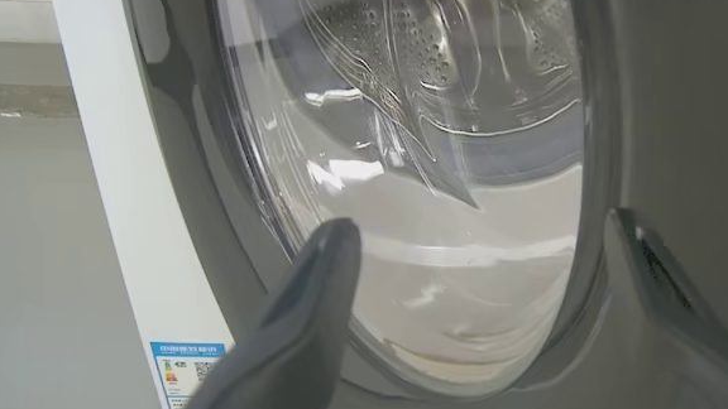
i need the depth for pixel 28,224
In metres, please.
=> Close to 0.990 m.
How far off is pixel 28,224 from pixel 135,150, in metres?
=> approx 0.581 m
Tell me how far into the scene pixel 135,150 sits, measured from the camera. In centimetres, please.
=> Roughly 49.4 cm from the viewpoint.
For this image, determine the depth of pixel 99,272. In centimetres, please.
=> It's about 88.7 cm away.
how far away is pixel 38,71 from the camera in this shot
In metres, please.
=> Maybe 1.337 m.
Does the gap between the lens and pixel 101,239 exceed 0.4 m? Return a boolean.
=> True
